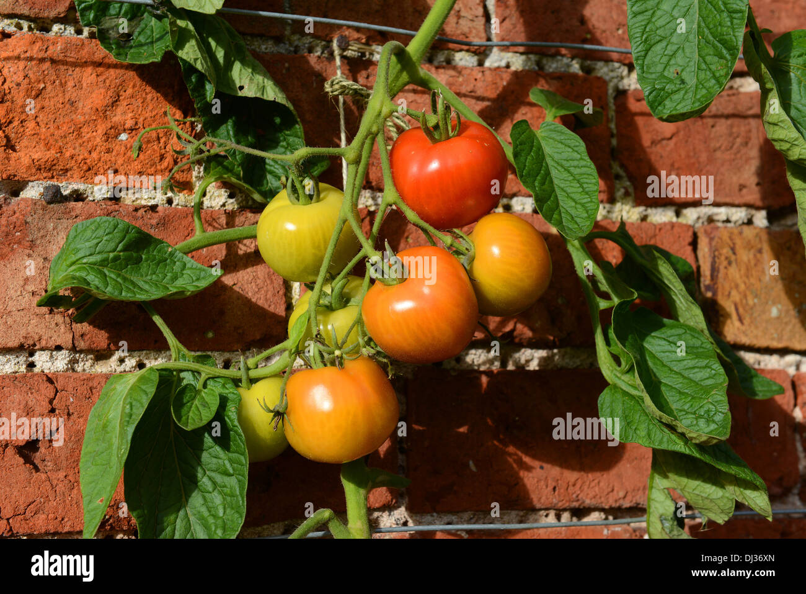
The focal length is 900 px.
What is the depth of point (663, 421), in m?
0.438
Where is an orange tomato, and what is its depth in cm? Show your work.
Position in the image: (423, 309)
Endpoints: (385, 352), (461, 264)
Span in the image = √((461 − 385)² + (352 − 264)²) = 116 px
Real span ≈ 5.2 cm
Depth = focal length × real span / span in the image = 900 × 5.2 / 116 = 40.3 cm
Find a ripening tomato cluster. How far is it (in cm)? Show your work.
Position in the image: (394, 303)
Endpoints: (255, 461), (502, 151)
Span in the image = √((502 − 255)² + (461 − 151)²) = 396 px
Real span ≈ 18.5 cm
Depth = focal length × real span / span in the image = 900 × 18.5 / 396 = 42.0 cm
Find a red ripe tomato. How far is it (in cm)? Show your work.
Position in the image: (450, 174)
Endpoints: (392, 174), (506, 175)
Span in the image = √((506 − 392)² + (175 − 174)²) = 114 px
Real span ≈ 5.4 cm
Depth = focal length × real span / span in the image = 900 × 5.4 / 114 = 42.6 cm
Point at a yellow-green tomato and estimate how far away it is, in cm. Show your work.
Position in the image: (304, 235)
Endpoints: (258, 247), (348, 225)
Span in the image = √((348 − 258)² + (247 − 225)²) = 93 px
Real span ≈ 4.5 cm
Depth = focal length × real span / span in the image = 900 × 4.5 / 93 = 43.5 cm
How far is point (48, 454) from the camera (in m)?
0.477
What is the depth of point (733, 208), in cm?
57.8
